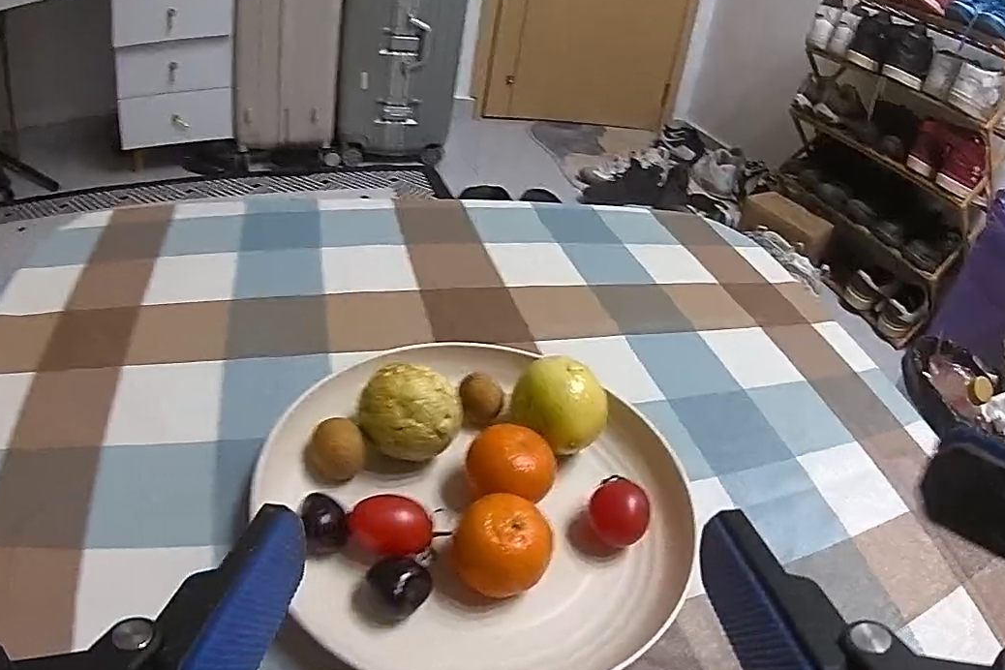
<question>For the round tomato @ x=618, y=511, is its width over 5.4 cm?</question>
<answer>Nope</answer>
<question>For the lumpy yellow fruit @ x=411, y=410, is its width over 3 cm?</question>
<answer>Yep</answer>
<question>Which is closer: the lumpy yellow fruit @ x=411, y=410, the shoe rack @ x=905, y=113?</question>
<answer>The closer one is the lumpy yellow fruit.</answer>
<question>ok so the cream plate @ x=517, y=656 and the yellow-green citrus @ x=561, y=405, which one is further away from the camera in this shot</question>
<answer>The yellow-green citrus, it's more distant.</answer>
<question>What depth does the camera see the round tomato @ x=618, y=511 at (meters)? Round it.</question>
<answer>About 0.33 m.</answer>
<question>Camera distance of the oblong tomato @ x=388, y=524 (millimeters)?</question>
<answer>Looks like 295 mm.</answer>
